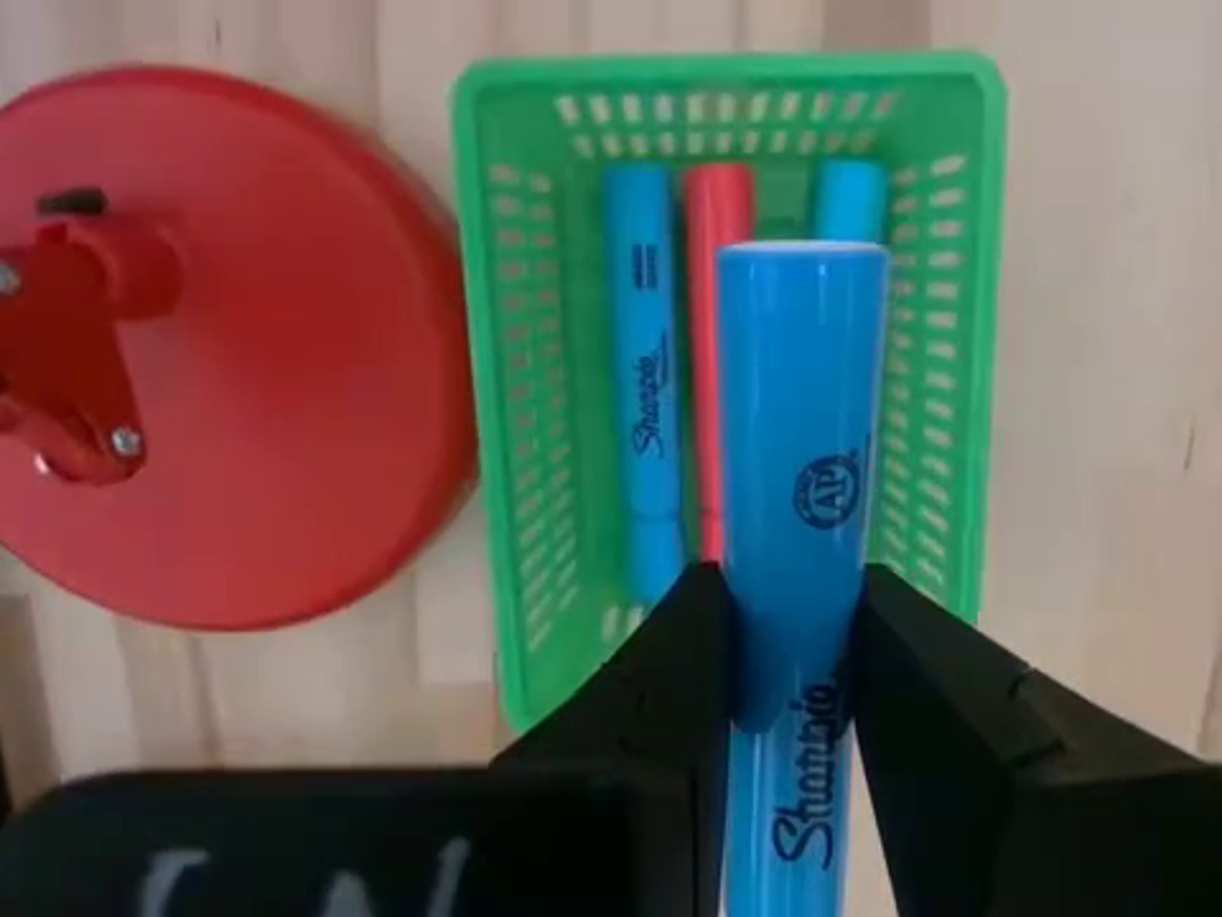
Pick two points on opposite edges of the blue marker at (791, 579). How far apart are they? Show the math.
Actual size ≈ 1.5 cm
Edges: (726, 579), (861, 579)
Size in the image = 861 - 726 = 135 px
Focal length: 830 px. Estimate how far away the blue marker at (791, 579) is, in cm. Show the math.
Distance = focal length * actual size / size in the image = 830 * 1.5 / 135 = 9.2 cm
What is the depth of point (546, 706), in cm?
20.3
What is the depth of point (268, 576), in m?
0.219
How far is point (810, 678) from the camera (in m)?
0.092
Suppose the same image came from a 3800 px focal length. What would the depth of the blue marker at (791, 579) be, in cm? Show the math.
Distance = focal length * actual size / size in the image = 3800 * 1.5 / 135 = 42.2 cm
